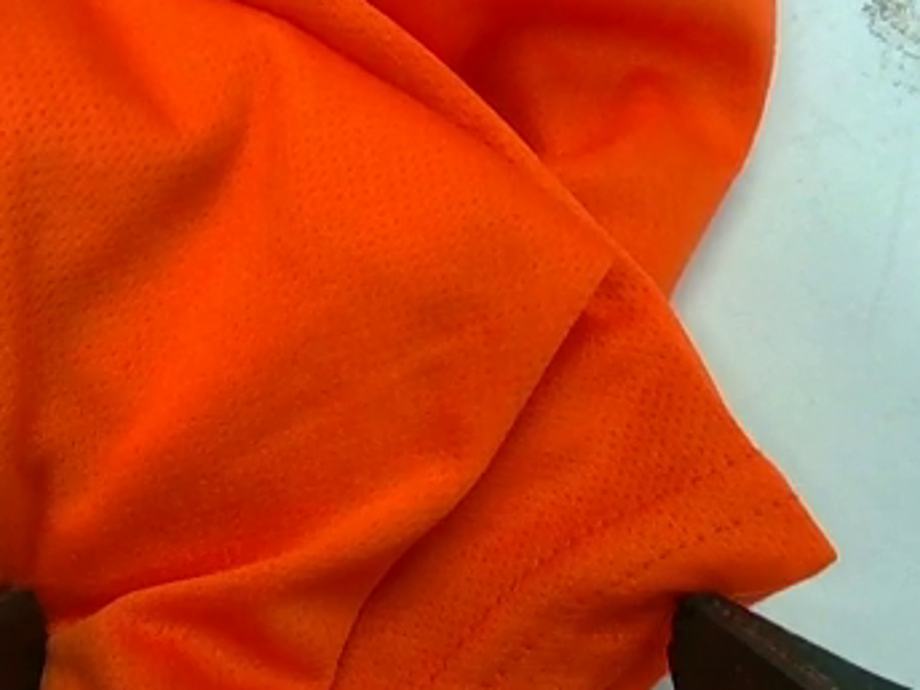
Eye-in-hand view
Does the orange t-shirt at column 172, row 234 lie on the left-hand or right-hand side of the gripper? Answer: left
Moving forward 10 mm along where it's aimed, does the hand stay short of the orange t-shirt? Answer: yep
